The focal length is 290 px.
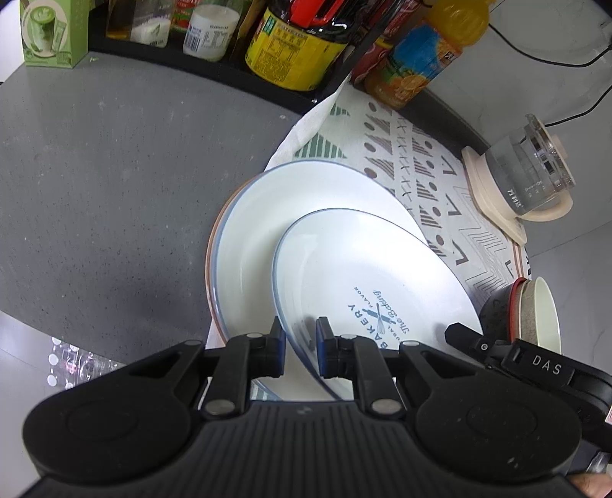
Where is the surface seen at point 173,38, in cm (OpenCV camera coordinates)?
(-15.9, -26.5, 24.8)

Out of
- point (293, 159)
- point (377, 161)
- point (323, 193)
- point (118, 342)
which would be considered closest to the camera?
point (118, 342)

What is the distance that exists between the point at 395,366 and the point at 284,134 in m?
0.26

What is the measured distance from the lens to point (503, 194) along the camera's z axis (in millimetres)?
404

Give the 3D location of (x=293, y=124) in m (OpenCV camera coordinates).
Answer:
(-0.010, -0.145, 0.296)

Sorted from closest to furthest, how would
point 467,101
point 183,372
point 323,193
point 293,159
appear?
point 183,372, point 323,193, point 293,159, point 467,101

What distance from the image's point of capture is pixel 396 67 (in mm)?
338

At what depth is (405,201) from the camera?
334 mm

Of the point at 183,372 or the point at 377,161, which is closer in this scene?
the point at 183,372

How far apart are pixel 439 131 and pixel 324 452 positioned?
1.810 feet

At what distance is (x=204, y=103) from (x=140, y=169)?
4.14 inches

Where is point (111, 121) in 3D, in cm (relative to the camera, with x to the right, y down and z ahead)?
(-17.9, -12.4, 20.1)

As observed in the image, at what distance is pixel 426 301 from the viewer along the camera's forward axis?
0.21 meters

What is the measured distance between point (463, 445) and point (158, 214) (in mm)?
226

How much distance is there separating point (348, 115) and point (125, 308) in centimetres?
33.5

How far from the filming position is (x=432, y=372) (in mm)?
72

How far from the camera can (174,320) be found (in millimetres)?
182

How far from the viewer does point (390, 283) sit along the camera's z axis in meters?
0.21

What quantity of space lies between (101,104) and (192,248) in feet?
0.60

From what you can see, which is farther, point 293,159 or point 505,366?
point 293,159

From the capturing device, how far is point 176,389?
0.07 metres

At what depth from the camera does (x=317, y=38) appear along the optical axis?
0.22m

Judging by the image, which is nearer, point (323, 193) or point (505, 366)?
point (505, 366)
